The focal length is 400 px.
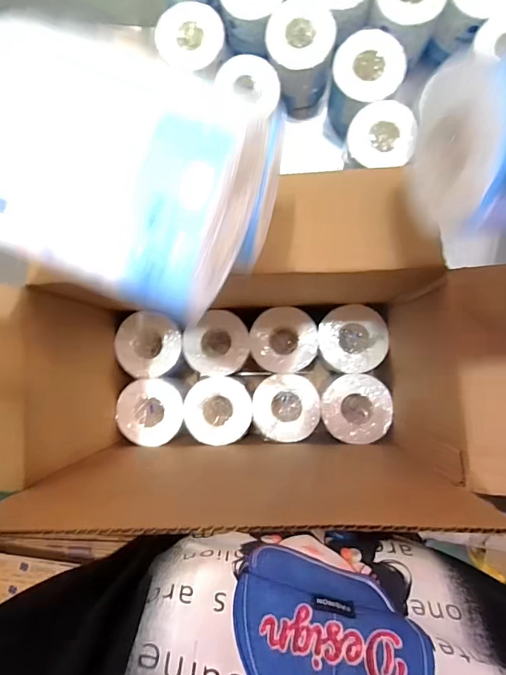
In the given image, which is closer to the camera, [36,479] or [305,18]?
[36,479]

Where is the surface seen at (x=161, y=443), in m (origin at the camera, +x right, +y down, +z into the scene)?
(-0.135, 0.156, 0.591)

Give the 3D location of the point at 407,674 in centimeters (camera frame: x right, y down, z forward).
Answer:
(7.1, 15.5, 18.3)

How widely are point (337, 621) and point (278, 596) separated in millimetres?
30

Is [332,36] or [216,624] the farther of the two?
[332,36]

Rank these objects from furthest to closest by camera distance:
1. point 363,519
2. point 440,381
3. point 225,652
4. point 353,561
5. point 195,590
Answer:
1. point 363,519
2. point 440,381
3. point 353,561
4. point 195,590
5. point 225,652

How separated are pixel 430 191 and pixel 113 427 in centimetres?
51.2

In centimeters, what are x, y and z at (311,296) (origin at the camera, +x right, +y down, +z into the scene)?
(7.7, -5.4, 53.0)

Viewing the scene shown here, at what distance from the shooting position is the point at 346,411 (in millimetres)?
581

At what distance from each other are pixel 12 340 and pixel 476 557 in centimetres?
143.1

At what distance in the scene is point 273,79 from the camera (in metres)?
0.579

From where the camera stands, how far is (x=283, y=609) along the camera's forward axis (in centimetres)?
19.7

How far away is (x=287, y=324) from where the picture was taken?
0.589 metres

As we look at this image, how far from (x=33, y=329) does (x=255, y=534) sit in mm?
303

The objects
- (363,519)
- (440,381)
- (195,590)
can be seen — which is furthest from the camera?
(363,519)

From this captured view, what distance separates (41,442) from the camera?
0.420 metres

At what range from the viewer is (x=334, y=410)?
0.571 m

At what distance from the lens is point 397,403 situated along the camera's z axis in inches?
21.60

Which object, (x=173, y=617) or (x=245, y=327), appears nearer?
(x=173, y=617)

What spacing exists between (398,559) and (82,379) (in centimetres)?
41.4

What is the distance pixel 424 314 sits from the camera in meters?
0.423

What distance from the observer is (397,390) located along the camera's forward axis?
54.0 cm

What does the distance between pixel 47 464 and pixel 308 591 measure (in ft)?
1.107
